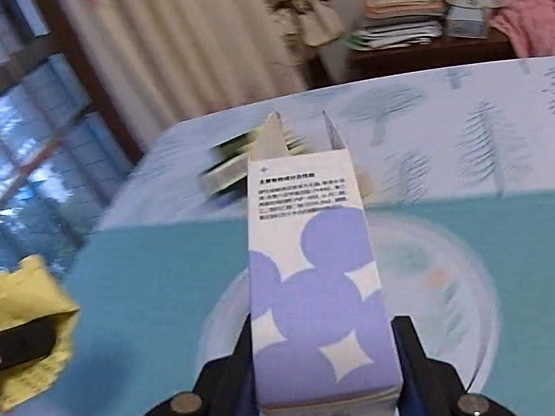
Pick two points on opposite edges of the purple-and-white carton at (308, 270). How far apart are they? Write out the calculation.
Physical size ≈ 3.3 cm
Edge pixels: (250, 275), (376, 266)
Size in pixels = √((376 - 250)² + (275 - 266)²) = 126 px
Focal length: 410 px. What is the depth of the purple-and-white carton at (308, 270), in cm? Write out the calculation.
Distance = focal length · physical size / size in pixels = 410 · 3.3 / 126 = 10.7 cm
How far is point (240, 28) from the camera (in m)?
0.781
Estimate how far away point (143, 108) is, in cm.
70.7
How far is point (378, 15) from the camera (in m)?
0.989
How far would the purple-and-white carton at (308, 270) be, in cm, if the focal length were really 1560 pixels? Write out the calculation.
Distance = focal length · physical size / size in pixels = 1560 · 3.3 / 126 = 40.9 cm
